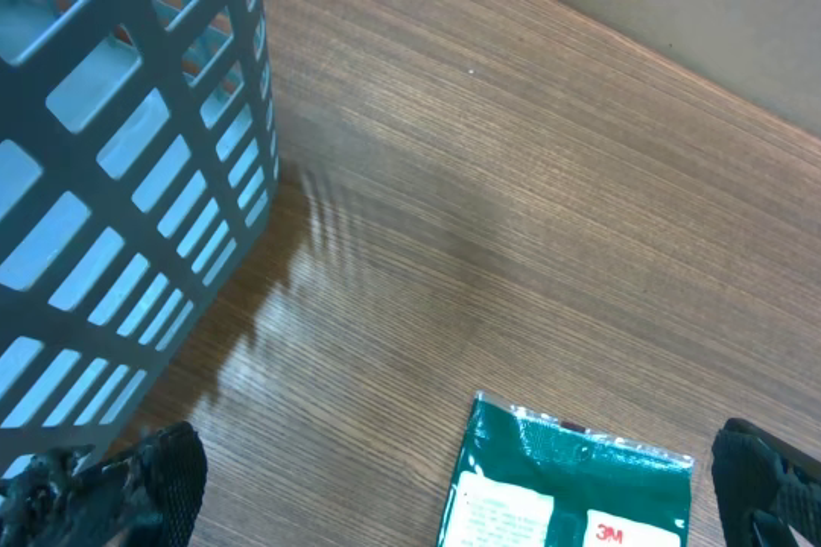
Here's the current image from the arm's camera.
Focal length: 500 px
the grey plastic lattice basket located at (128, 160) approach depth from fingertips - 0.07 meters
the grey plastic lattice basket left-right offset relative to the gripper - left 0.10 meters
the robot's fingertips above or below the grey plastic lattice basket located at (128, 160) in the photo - below
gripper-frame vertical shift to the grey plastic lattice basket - up 0.04 meters
